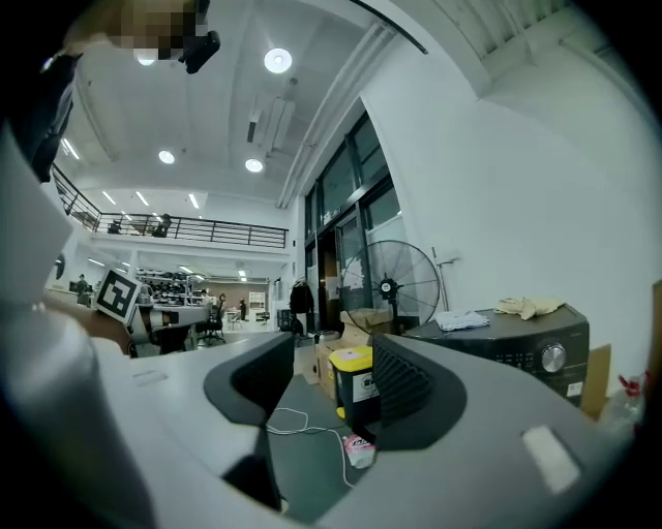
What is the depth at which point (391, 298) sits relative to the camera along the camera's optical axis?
3.788 feet

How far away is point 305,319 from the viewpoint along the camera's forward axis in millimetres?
3844

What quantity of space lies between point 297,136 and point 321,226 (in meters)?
2.850

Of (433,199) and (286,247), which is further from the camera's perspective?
(286,247)

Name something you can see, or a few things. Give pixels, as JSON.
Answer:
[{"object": "machine", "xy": [517, 346]}]

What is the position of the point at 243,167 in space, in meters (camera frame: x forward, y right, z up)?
(4.483, -2.979, 3.142)

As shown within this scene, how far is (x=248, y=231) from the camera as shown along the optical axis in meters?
4.801

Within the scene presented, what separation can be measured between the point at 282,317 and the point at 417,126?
15.317ft

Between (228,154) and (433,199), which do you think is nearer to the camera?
(433,199)

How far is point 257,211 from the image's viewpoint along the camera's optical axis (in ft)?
16.952

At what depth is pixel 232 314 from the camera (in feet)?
19.173

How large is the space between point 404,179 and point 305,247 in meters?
3.468

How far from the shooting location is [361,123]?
2691 mm

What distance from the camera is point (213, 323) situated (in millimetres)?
2760

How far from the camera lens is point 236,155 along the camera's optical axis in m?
3.967

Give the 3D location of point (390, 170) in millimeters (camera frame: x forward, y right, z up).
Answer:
(1569, 678, 1007)

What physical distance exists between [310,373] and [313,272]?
99.56 inches

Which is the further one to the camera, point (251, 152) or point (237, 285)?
point (237, 285)
